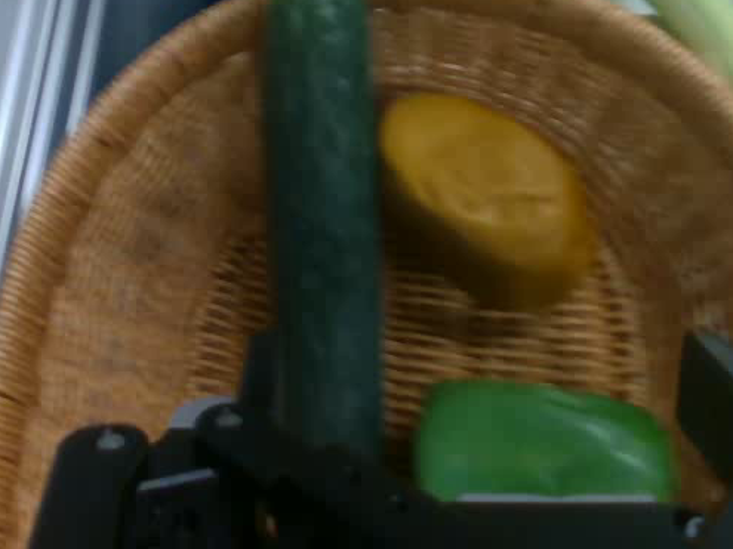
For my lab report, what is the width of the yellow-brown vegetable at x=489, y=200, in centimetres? 5.6 cm
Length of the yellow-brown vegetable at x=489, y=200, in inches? 3.5 in
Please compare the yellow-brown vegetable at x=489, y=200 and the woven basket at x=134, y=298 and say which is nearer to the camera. the yellow-brown vegetable
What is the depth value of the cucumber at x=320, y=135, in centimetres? 29.4 cm
